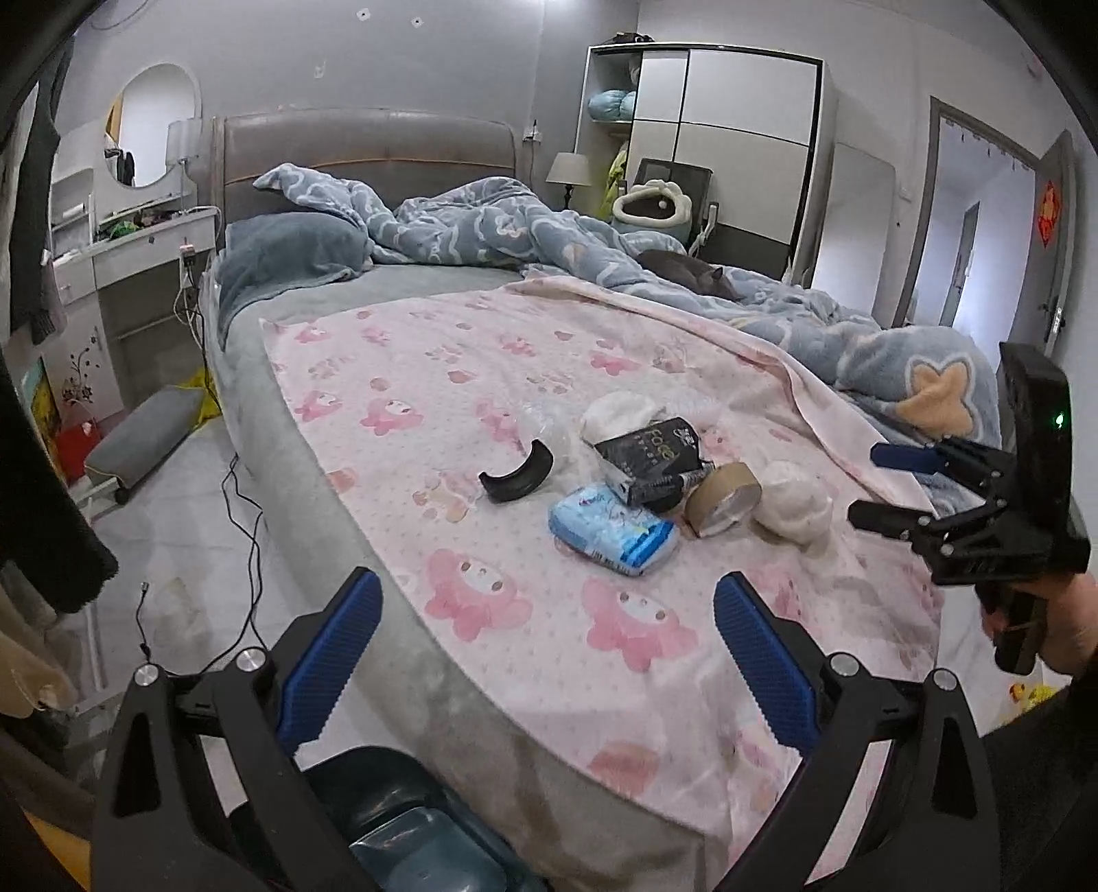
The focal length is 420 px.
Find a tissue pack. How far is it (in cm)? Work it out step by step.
Location: (611, 525)
Edge pixels: (559, 501), (665, 561)
Size in the image = √((665 − 559)² + (561 − 501)²) = 122 px
Actual size ≈ 7.6 cm
Distance = focal length × actual size ÷ size in the image = 420 × 7.6 ÷ 122 = 26.2 cm
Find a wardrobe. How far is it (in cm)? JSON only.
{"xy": [728, 138], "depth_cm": 161.2}
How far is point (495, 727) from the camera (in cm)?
17.9
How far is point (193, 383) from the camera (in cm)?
106.9
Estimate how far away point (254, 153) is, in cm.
95.9
